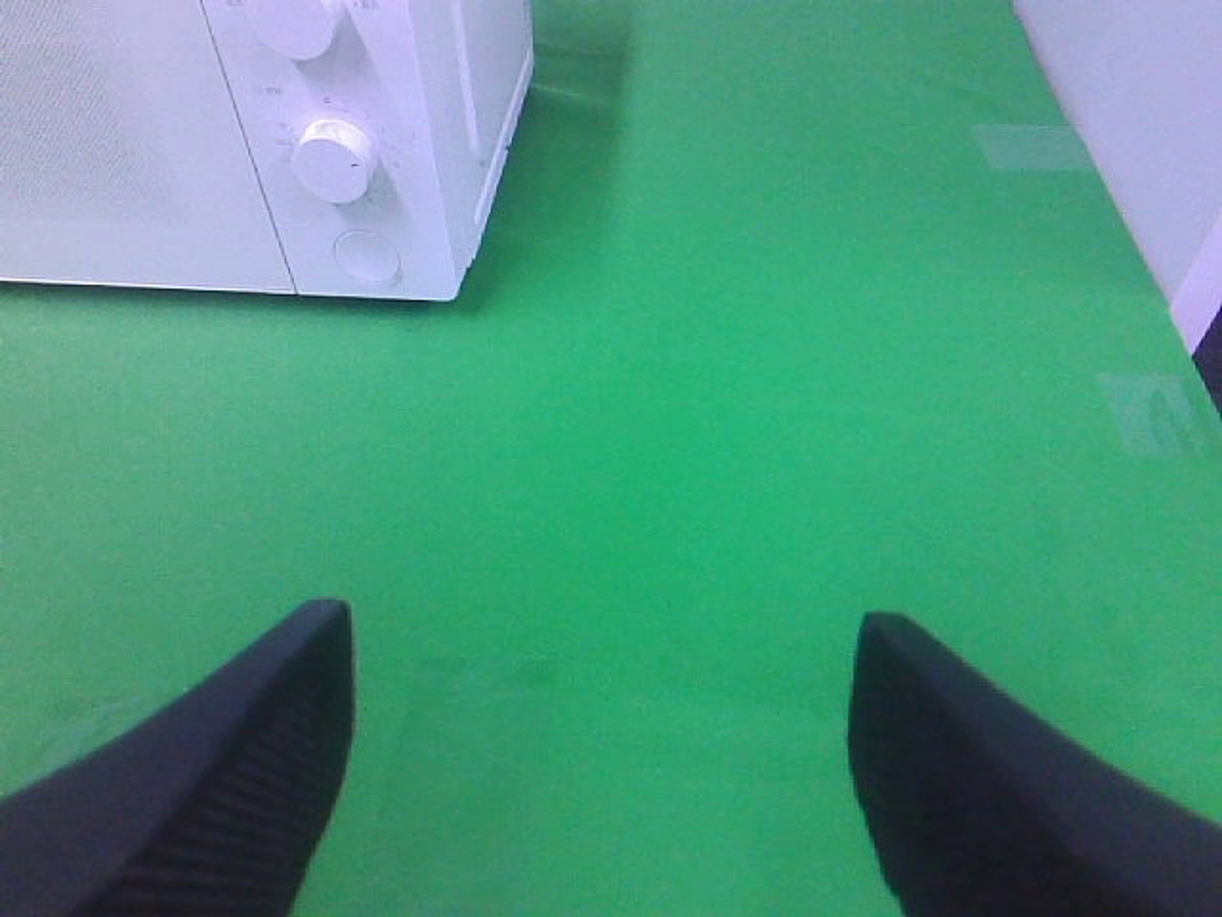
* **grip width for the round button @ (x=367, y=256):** 3 centimetres
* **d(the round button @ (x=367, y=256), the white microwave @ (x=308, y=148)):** 7 centimetres
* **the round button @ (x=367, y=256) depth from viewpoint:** 51 centimetres
